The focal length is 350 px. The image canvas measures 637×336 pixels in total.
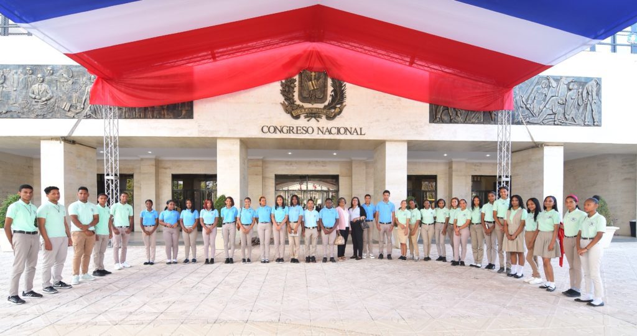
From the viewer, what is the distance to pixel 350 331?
3982 mm

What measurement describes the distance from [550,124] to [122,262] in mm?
13263

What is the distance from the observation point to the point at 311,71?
427 inches

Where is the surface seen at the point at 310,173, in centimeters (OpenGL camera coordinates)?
(-43, -30, -1783)

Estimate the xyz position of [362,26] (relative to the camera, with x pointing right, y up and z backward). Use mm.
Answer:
(934, 3015, -7363)

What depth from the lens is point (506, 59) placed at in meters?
7.59

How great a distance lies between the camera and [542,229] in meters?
5.92

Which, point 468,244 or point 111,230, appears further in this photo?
point 468,244

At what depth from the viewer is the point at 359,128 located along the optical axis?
36.8 ft

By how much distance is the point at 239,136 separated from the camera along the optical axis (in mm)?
11055

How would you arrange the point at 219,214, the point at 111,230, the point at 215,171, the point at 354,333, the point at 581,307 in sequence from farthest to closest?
the point at 215,171, the point at 219,214, the point at 111,230, the point at 581,307, the point at 354,333

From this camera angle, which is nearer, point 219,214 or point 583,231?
point 583,231

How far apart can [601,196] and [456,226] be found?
11.2 metres

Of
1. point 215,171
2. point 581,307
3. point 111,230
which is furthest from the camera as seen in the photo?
point 215,171

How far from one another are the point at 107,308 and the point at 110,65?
18.3 ft

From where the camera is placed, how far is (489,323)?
4258mm

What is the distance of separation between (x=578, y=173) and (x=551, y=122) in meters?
6.32

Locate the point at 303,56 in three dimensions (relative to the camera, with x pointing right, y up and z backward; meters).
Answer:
(-0.43, 3.12, -9.72)

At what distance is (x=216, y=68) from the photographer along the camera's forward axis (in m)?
9.44

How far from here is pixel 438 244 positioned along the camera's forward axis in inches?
339

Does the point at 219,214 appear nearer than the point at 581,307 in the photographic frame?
No

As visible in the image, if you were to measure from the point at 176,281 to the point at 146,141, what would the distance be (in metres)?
7.09

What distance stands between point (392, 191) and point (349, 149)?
264 cm
